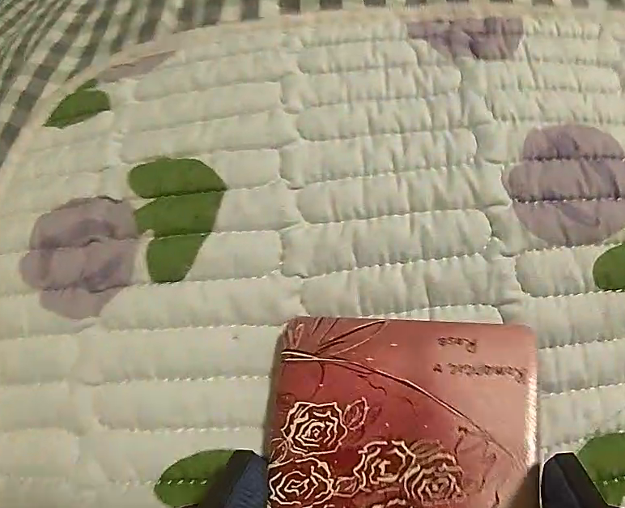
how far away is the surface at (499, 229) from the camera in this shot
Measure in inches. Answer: 5.6 inches
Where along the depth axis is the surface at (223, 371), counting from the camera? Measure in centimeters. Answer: 13.6 centimeters
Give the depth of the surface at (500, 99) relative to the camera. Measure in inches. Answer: 6.3 inches
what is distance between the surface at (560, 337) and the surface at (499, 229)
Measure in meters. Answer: 0.037 meters
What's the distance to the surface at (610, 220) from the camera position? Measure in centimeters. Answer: 13.7 centimeters
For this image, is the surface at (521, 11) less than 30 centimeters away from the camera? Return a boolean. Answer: true
